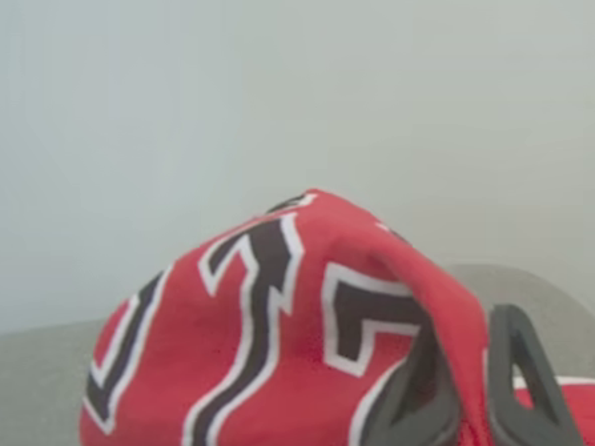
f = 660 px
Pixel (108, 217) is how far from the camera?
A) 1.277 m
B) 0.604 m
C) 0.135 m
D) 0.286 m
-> B)
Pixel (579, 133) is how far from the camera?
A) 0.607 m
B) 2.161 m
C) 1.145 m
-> A)
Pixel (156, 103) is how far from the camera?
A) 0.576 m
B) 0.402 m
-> A)
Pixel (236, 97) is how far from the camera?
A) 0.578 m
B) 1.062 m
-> A)
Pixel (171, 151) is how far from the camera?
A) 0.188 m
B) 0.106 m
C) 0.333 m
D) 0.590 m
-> D)
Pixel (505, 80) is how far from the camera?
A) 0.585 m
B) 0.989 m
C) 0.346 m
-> A)
